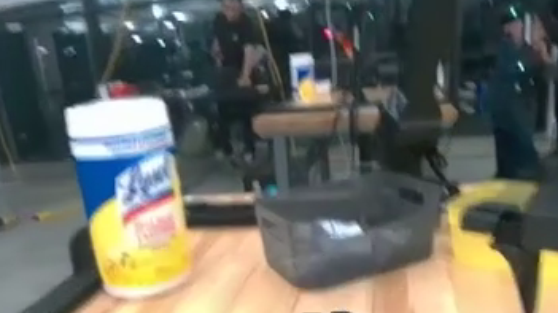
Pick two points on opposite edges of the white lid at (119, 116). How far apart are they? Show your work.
Real size ≈ 10.6 cm
Edges: (65, 121), (166, 113)
Size in pixels = √((166 − 65)² + (121 − 113)²) = 101 px
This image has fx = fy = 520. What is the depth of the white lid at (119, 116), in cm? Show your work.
Distance = focal length × real size ÷ size in pixels = 520 × 10.6 ÷ 101 = 54.6 cm
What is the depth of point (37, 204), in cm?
449.2
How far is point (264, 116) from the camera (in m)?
2.108
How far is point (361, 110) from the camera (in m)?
1.970
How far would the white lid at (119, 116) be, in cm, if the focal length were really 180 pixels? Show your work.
Distance = focal length × real size ÷ size in pixels = 180 × 10.6 ÷ 101 = 18.9 cm
